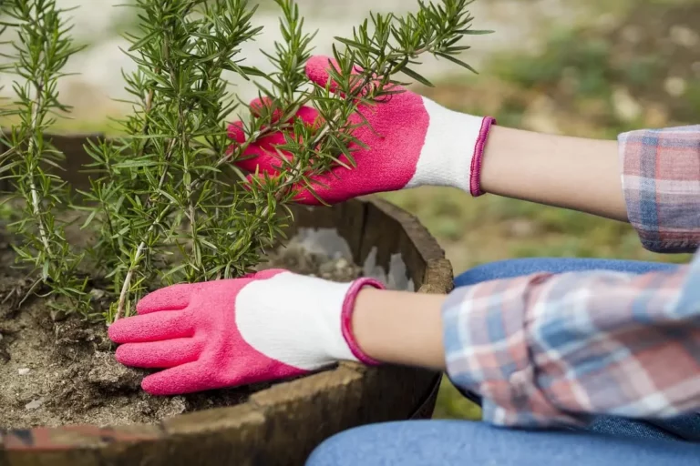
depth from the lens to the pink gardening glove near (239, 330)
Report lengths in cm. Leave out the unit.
98.4
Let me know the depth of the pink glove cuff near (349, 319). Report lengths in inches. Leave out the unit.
37.5
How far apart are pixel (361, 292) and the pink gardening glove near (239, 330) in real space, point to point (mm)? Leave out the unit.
109
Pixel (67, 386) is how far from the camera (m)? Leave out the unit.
1.025
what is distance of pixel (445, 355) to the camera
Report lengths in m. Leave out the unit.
0.927
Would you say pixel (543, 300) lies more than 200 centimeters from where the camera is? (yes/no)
No.
